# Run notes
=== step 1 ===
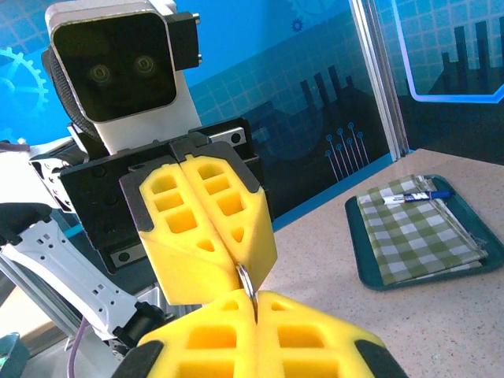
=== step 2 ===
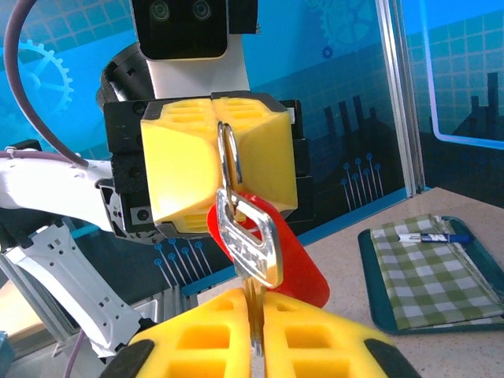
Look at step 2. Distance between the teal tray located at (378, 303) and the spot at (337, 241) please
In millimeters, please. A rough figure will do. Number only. 243
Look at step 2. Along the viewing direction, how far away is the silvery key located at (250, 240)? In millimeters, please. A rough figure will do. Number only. 72
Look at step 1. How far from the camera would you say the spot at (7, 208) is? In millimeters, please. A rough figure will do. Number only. 403
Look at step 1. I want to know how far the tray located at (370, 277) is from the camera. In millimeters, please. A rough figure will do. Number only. 529
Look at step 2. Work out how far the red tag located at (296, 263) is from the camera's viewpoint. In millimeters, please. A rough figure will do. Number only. 95
